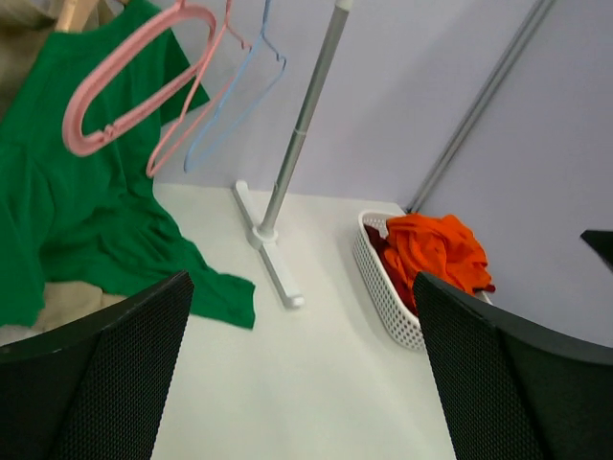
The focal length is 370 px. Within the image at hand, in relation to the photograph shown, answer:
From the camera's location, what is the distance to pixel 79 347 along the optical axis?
3.03 inches

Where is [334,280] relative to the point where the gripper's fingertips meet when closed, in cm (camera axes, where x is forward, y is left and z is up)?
(61.7, -5.7, -7.7)

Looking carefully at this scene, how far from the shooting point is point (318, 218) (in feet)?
3.050

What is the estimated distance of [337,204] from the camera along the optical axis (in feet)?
3.339

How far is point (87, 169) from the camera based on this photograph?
0.442 metres

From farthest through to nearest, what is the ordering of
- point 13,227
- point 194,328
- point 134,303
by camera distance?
point 194,328, point 13,227, point 134,303

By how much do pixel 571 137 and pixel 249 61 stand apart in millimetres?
721

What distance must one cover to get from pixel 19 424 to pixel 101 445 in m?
0.028

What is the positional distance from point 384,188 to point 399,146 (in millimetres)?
139

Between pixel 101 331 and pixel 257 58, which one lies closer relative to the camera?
pixel 101 331

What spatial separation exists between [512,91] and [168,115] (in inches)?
32.77

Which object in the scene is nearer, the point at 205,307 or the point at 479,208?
the point at 205,307

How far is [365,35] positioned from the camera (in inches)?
30.21

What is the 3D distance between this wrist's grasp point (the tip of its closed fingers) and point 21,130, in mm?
316

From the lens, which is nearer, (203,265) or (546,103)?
(203,265)

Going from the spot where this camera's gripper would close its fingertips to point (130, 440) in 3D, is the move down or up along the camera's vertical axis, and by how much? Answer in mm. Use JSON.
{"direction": "down", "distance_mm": 36}

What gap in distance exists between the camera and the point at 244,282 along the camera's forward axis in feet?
2.119

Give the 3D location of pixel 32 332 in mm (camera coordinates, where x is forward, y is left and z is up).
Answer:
(464, 347, -124)

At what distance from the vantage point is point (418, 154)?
1.065 metres

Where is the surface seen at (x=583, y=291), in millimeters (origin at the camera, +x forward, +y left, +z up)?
(801, -599, -127)

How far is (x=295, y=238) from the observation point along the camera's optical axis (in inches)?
32.66

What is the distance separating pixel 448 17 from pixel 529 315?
71.6cm

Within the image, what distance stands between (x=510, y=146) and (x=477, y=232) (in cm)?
23.8

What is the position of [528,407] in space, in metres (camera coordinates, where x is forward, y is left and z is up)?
(0.075, -0.045, -0.035)

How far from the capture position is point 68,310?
47.3 centimetres

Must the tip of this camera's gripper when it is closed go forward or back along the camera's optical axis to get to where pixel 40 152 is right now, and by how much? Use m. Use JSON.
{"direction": "forward", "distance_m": 0.190}

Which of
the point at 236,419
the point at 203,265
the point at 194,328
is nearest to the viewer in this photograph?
the point at 236,419
